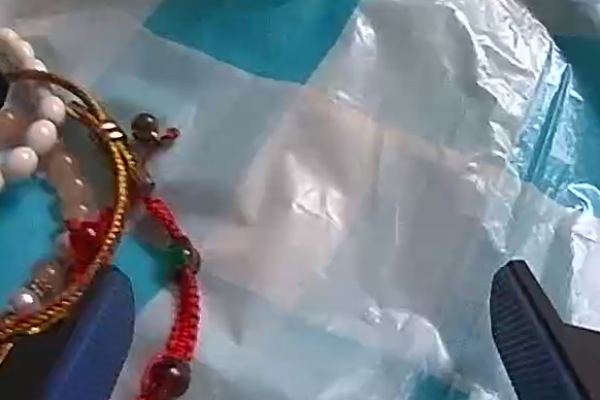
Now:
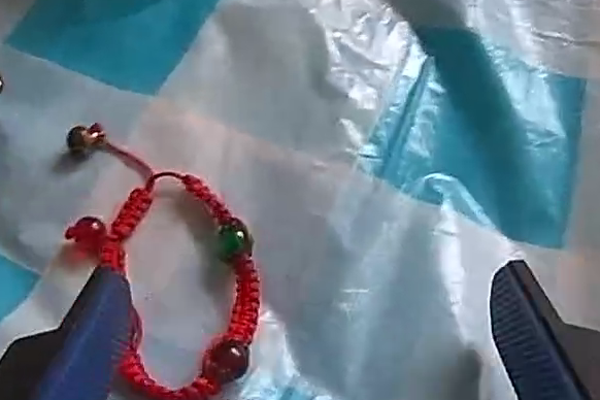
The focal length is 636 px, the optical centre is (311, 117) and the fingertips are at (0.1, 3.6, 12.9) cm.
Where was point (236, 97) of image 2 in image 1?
[387, 94]
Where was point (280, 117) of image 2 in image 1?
[432, 115]
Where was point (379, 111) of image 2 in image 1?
[525, 117]
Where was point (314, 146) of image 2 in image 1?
[466, 147]
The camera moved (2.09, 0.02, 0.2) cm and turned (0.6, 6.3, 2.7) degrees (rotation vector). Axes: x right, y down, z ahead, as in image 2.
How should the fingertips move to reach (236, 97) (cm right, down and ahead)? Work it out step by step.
Same point in image 1: (387, 94)
Lens distortion: small
Without the rotation = (387, 94) rotated by (-0.6, -6.3, -2.7) degrees = (316, 99)
Shift in x = 316 - 236 = 80 px
Pixels from centre = 316 - 311 = 5 px
Depth = (focal length * move right - pixels from centre * move ahead) / shift = (636 * 2.09 - 5 * 0.2) / 80 = (1329.24 - 1) / 80 = 1328.24 / 80 = 16.6 cm
Right of the camera = (x - centre x) * depth / focal length = (236 - 311) * 16.6 / 636 = -2.0 cm
Down from the camera = (y - centre y) * depth / focal length = (97 - 117) * 16.6 / 636 = -0.5 cm
From the fingertips = (right, down, depth) - fingertips = (-2.0, -0.5, 16.6) - (0.1, 3.6, 12.9) = (-2.1, -4.1, 3.7) cm
Between the fingers? no
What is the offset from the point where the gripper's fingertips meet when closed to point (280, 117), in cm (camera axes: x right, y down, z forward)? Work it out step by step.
Same point in image 1: (432, 115)
Lens distortion: small
Without the rotation = (432, 115) rotated by (-0.6, -6.3, -2.7) degrees = (361, 118)
Shift in x = 361 - 280 = 81 px
Pixels from centre = 361 - 311 = 50 px
Depth = (focal length * move right - pixels from centre * move ahead) / shift = (636 * 2.09 - 50 * 0.2) / 81 = (1329.24 - 10) / 81 = 1319.24 / 81 = 16.3 cm
Right of the camera = (x - centre x) * depth / focal length = (280 - 311) * 16.3 / 636 = -0.8 cm
Down from the camera = (y - centre y) * depth / focal length = (117 - 117) * 16.3 / 636 = 0.0 cm
From the fingertips = (right, down, depth) - fingertips = (-0.8, 0.0, 16.3) - (0.1, 3.6, 12.9) = (-0.9, -3.6, 3.4) cm
Between the fingers? no
